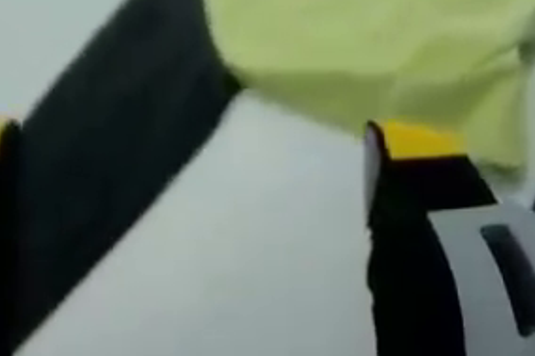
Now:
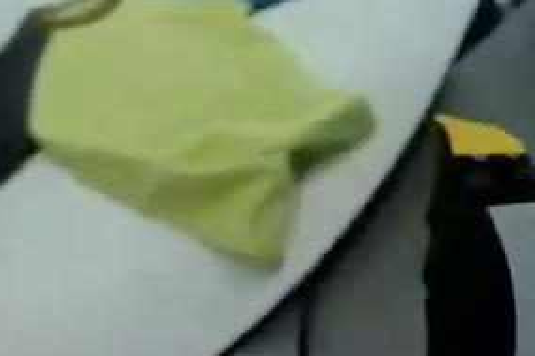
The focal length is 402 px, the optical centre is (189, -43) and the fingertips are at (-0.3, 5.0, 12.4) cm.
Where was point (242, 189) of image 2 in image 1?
[487, 93]
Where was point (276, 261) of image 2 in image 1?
[520, 170]
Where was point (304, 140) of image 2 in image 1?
[526, 33]
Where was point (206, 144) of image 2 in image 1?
[432, 47]
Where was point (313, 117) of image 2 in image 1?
[523, 8]
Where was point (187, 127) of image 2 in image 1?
[400, 30]
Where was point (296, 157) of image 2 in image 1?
[517, 54]
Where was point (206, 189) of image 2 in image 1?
[456, 97]
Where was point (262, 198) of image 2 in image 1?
[510, 100]
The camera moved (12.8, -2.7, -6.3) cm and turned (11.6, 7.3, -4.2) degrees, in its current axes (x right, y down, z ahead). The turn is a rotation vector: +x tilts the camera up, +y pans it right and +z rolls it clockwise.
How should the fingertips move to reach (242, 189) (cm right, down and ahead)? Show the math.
Same point in image 1: (487, 93)
Lens distortion: too large to triangulate
Estimated depth ≈ 26.5 cm
Right of the camera ≈ 4.0 cm
Down from the camera ≈ 17.5 cm
From the fingertips = (right, down, depth) - fingertips = (4.0, 17.5, 26.5) - (-0.3, 5.0, 12.4) = (4.3, 12.5, 14.1) cm
Would the fingertips close on that exact spot? no
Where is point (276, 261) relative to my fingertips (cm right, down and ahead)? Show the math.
Same point in image 1: (520, 170)
Lens distortion: too large to triangulate
Estimated depth ≈ 22.8 cm
Right of the camera ≈ 6.4 cm
Down from the camera ≈ 22.4 cm
From the fingertips = (right, down, depth) - fingertips = (6.4, 22.4, 22.8) - (-0.3, 5.0, 12.4) = (6.7, 17.4, 10.4) cm
Would the fingertips close on that exact spot? no
